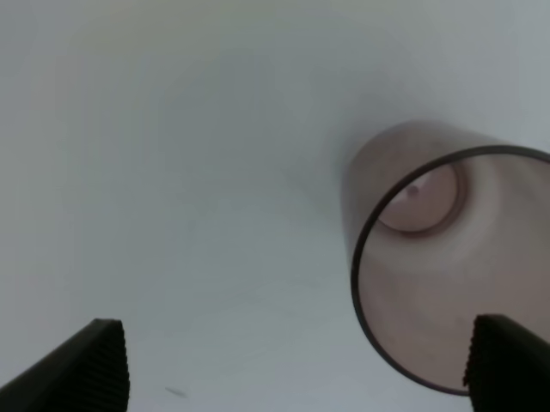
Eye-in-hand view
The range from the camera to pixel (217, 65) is 20.8 centimeters.
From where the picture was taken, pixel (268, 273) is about 22.9 centimeters away.
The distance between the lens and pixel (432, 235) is 22.6 centimeters.
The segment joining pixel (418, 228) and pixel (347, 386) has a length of 7.9 centimeters.
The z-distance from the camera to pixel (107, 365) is 10.5 centimeters.
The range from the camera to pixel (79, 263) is 23.4 centimeters.
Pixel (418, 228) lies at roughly 22.7 centimeters from the camera.
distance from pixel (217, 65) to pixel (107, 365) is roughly 13.5 centimeters
